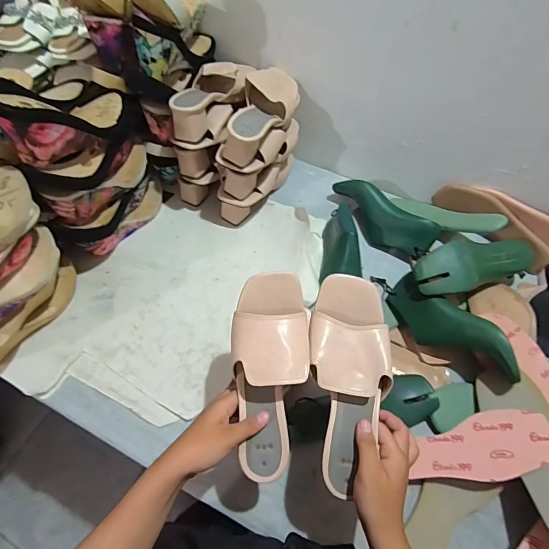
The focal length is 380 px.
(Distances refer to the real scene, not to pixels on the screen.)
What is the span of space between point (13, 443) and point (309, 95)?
135.7 centimetres

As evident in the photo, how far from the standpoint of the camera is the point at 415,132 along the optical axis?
70.1 centimetres

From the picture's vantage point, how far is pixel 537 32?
517 millimetres

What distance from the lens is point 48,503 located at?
1.132 metres

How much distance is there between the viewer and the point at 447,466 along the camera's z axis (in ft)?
1.710

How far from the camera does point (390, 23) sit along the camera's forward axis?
58.4 cm

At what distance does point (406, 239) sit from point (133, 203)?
0.532 m

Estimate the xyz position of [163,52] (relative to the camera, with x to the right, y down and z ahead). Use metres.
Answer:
(-0.171, -0.339, 0.579)

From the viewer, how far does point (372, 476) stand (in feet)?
1.243

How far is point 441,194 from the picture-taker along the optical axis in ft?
2.530

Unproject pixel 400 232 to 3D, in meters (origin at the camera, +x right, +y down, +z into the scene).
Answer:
(0.239, -0.079, 0.727)

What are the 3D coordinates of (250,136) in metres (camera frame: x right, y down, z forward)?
(-0.038, -0.215, 0.593)

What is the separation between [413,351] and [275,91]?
1.641 ft

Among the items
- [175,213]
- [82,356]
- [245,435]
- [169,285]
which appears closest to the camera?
[245,435]

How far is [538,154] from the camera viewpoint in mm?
630

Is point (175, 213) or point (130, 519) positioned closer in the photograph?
point (130, 519)

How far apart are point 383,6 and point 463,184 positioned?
0.340m

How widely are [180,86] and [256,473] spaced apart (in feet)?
2.128

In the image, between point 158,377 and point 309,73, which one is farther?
point 309,73

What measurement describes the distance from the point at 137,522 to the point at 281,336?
0.232 m

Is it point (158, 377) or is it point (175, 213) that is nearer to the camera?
point (158, 377)

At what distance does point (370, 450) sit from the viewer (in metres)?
0.397

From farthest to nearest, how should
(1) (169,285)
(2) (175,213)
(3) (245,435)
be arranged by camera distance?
(2) (175,213)
(1) (169,285)
(3) (245,435)
